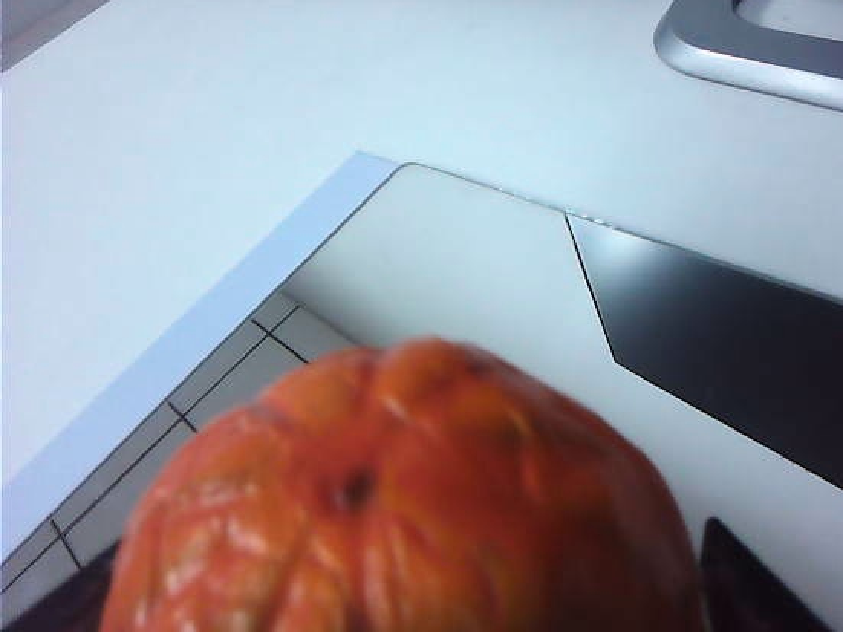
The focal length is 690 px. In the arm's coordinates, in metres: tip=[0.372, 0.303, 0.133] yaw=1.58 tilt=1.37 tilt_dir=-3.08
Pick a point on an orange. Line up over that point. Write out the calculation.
Orange: at (398, 510)
Where the gripper would land: (433, 533)
Offset right in the picture ≈ 0.008 m (measured in the arm's xy plane; from this camera angle, the point appears left of the landing spot)
Offset up in the picture ≈ -0.012 m (measured in the arm's xy plane; from this camera angle, the point appears above the landing spot)
Picture right, in the arm's axes = (cos(yaw), sin(yaw)) = (cos(1.58), sin(1.58)) = (-0.009, 1.000)
Picture up, in the arm's axes = (-sin(yaw), cos(yaw)) = (-1.000, -0.009)
Move = offset right × picture right + offset up × picture up = 0.008 × (-0.009, 1.000) + (-0.012) × (-1.000, -0.009) = (0.012, 0.008) m
Goal = tip + move = (0.372, 0.303) + (0.012, 0.008) = (0.384, 0.311) m
Length of the move = √(0.012² + 0.008²) = 0.014 m
Lined up before the move (within 0.02 m)? 0.014 < 0.02, so yes
